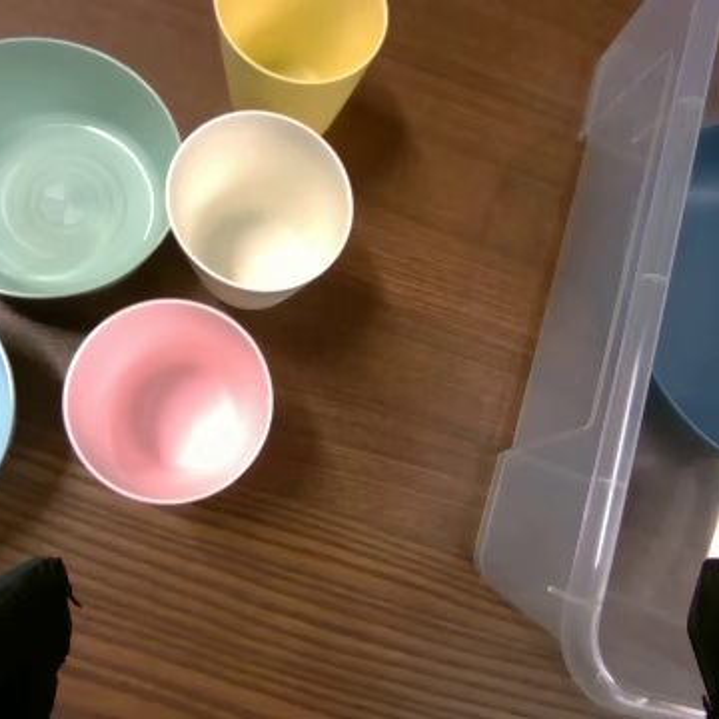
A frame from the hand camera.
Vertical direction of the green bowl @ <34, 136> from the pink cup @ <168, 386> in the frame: up
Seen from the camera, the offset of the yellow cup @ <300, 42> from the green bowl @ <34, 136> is 13 cm right, 6 cm up and 3 cm forward.
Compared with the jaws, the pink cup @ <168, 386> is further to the left in the image.
